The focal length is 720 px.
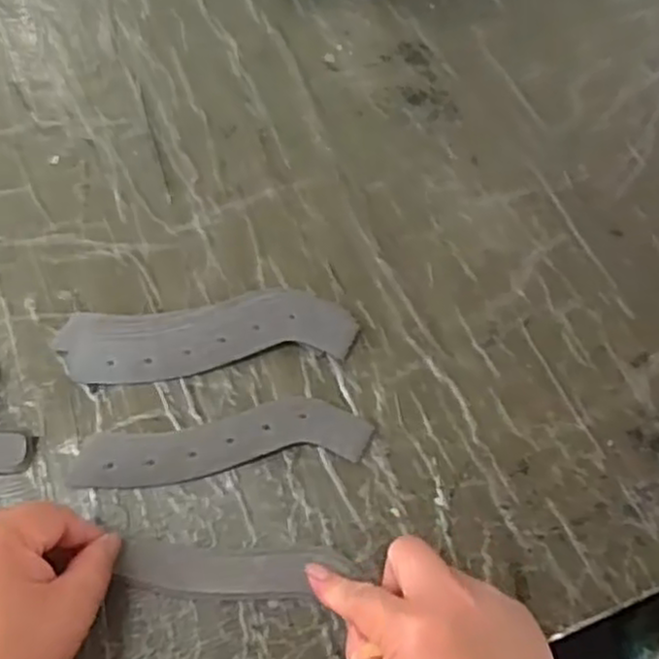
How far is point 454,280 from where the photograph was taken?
0.475 meters

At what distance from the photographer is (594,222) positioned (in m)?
0.505

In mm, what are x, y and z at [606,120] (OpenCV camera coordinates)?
(194, -149, 541)

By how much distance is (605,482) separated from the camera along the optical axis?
43.1cm

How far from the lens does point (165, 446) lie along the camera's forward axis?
395mm

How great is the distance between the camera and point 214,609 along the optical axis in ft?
1.217

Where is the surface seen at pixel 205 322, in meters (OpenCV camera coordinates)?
(-0.074, -0.004, 0.421)

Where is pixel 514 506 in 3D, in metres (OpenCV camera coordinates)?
(0.100, 0.097, 0.418)

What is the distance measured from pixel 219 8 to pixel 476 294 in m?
0.295

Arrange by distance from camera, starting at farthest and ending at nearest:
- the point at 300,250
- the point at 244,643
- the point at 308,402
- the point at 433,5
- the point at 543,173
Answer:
the point at 433,5, the point at 543,173, the point at 300,250, the point at 308,402, the point at 244,643

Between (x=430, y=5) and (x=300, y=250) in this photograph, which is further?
(x=430, y=5)

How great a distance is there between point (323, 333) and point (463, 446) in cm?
10.3

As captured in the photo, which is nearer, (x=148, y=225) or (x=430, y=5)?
(x=148, y=225)

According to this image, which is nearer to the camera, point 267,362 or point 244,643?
point 244,643

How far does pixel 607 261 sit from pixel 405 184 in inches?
5.44

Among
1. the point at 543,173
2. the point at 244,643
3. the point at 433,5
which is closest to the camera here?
the point at 244,643

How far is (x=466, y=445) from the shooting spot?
0.429 meters

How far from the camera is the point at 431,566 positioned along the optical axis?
350 mm

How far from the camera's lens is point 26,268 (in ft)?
1.426

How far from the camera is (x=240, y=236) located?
1.527 feet

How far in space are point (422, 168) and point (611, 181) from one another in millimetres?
130

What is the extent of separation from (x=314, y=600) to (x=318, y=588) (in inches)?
0.40

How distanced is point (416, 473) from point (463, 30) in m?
0.347
